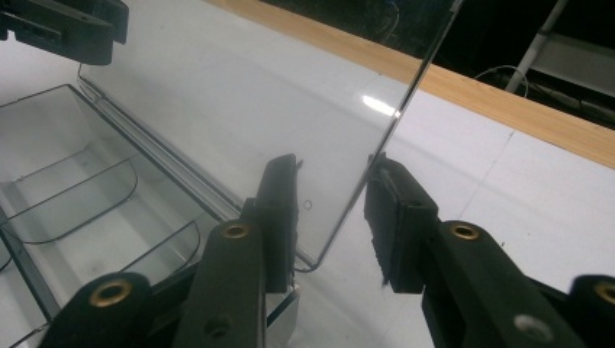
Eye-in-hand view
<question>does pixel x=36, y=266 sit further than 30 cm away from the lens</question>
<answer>Nope.</answer>
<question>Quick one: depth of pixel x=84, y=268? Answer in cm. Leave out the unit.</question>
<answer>14.7</answer>
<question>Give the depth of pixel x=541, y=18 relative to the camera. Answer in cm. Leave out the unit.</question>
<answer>118.3</answer>
